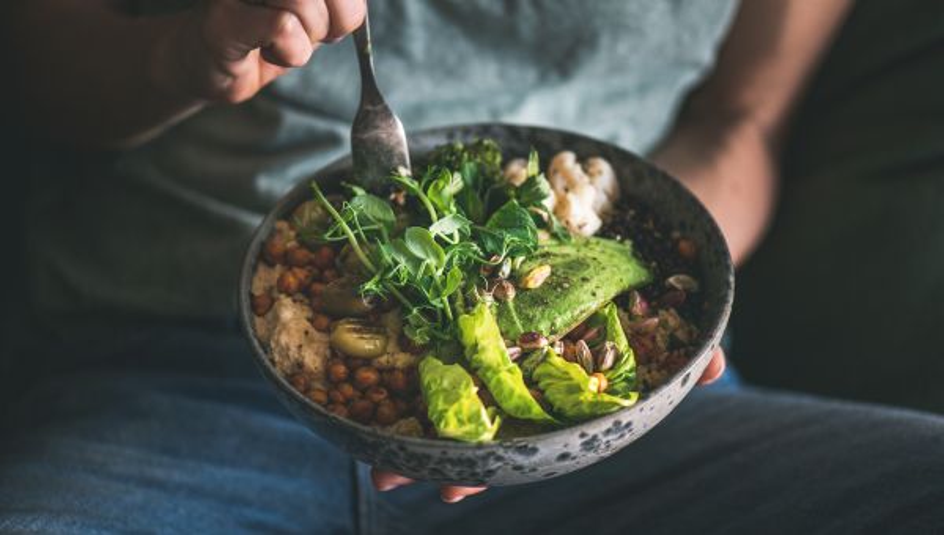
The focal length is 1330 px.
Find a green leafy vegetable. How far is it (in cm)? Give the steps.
Location: (497, 365)
Edges: (466, 315), (537, 420)
Apparent size = √((537 − 466)² + (420 − 315)²) = 127 px
True size ≈ 5.0 cm
Depth = focal length × true size ÷ apparent size = 1330 × 5.0 ÷ 127 = 52.4 cm
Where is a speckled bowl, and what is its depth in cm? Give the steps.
Location: (542, 446)
Edges: (310, 427), (721, 238)
Apparent size = √((721 − 310)² + (427 − 238)²) = 452 px
True size ≈ 18.0 cm
Depth = focal length × true size ÷ apparent size = 1330 × 18.0 ÷ 452 = 53.0 cm
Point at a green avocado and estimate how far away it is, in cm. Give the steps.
Location: (571, 285)
Edges: (499, 324), (633, 254)
Apparent size = √((633 − 499)² + (324 − 254)²) = 151 px
True size ≈ 6.4 cm
Depth = focal length × true size ÷ apparent size = 1330 × 6.4 ÷ 151 = 56.4 cm
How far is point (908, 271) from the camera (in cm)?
72.4
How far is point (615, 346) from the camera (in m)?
0.544
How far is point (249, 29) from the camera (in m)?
0.563
